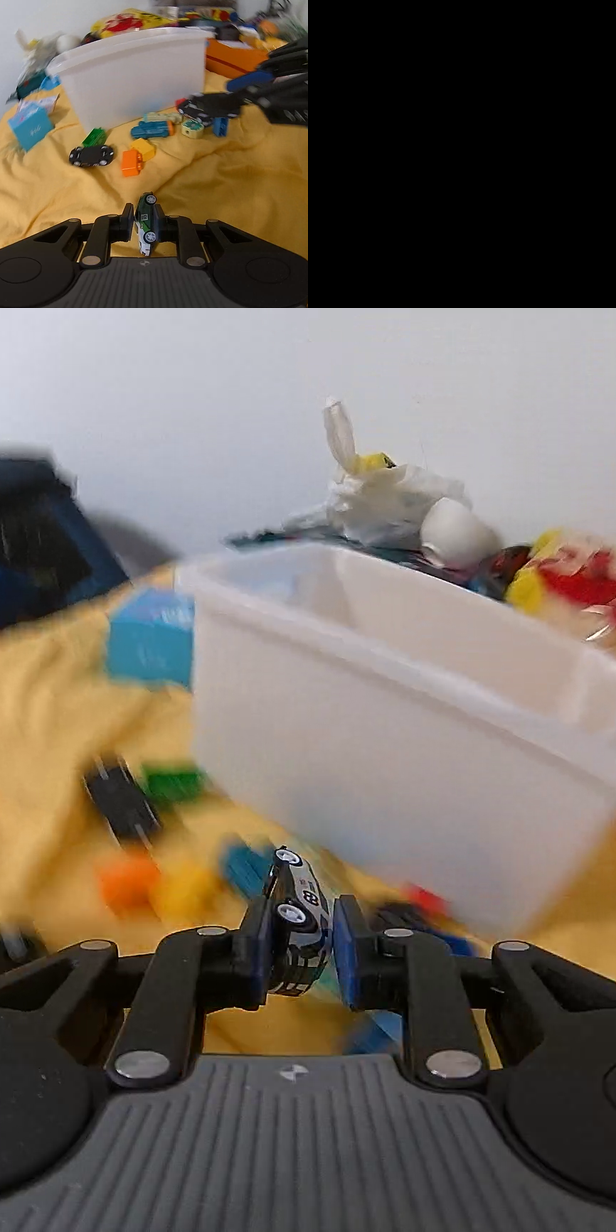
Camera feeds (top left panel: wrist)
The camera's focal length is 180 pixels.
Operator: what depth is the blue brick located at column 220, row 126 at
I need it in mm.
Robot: Roughly 231 millimetres from the viewpoint.
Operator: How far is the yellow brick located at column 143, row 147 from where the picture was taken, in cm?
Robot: Roughly 23.3 centimetres from the viewpoint.
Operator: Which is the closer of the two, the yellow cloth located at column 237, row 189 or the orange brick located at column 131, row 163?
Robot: Closer: the yellow cloth
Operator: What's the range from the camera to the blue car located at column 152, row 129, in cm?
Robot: It's about 25.4 centimetres away.
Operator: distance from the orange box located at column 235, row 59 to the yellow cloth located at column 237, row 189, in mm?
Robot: 333 millimetres or so.
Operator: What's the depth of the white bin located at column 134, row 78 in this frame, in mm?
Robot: 240 millimetres or so.
